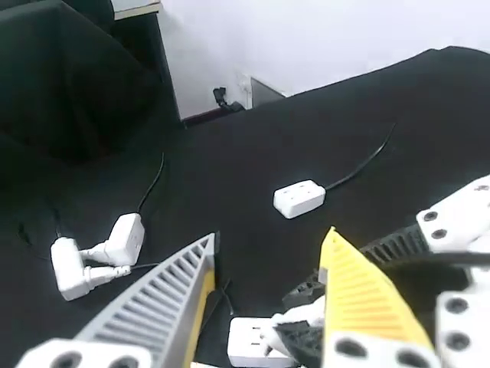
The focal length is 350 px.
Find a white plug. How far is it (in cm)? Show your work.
Pixel: (302, 197)
Edge pixels: (275, 207), (325, 189)
Size in pixels = √((325 − 275)² + (207 − 189)²) = 53 px
Physical size ≈ 5.5 cm
Distance from the camera = focal length × physical size ÷ size in pixels = 350 × 5.5 ÷ 53 = 36.3 cm
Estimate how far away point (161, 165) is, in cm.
45.1
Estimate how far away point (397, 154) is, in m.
0.42
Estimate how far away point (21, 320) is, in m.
0.30
